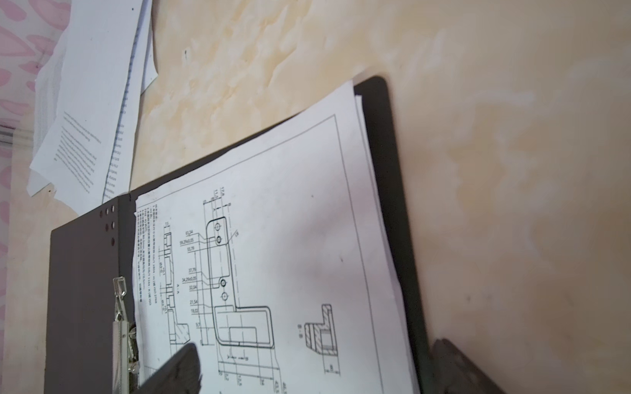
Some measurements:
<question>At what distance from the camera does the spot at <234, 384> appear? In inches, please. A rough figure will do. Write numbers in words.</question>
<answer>six inches</answer>
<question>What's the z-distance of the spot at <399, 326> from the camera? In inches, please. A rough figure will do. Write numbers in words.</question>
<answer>four inches</answer>
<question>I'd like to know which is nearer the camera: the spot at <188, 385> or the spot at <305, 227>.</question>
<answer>the spot at <188, 385></answer>
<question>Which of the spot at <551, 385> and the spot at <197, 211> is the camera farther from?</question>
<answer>the spot at <197, 211></answer>
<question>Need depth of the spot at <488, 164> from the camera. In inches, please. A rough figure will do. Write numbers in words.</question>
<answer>four inches</answer>
